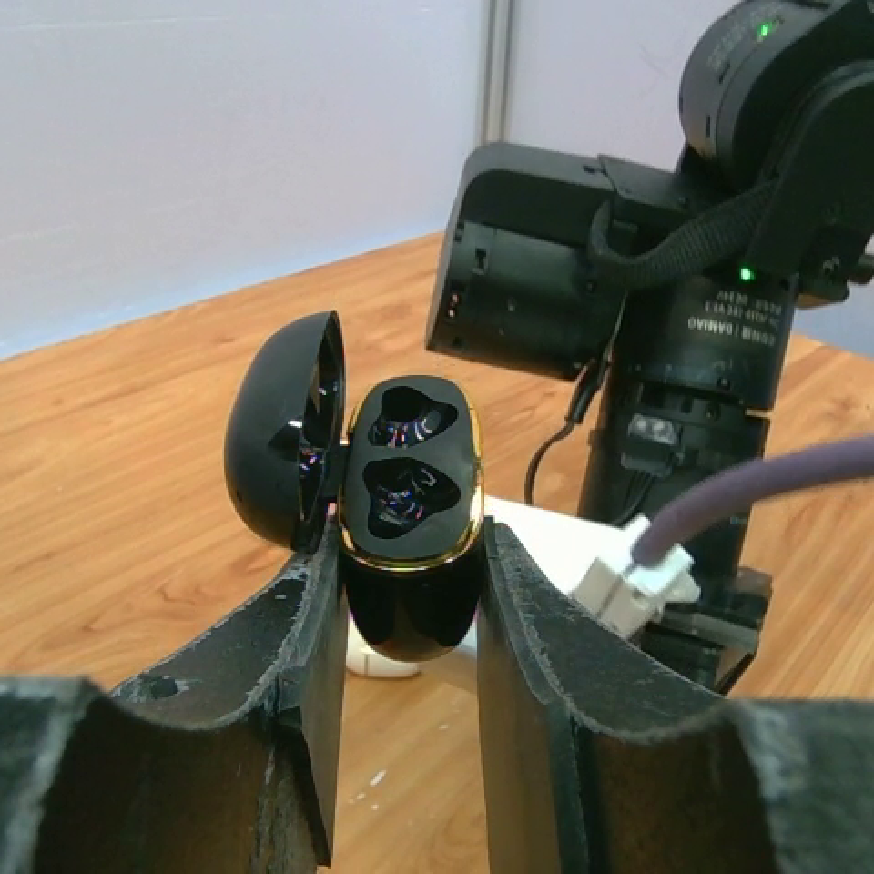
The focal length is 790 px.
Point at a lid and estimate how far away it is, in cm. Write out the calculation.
Location: (290, 401)
Edges: (231, 416), (340, 435)
Size in the image = sqrt((340 - 231)**2 + (435 - 416)**2) = 111 px
Real size ~ 1.8 cm
Depth = focal length * real size / size in the image = 790 * 1.8 / 111 = 12.8 cm
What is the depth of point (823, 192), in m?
0.206
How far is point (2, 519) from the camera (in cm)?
46.5
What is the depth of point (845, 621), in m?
0.414
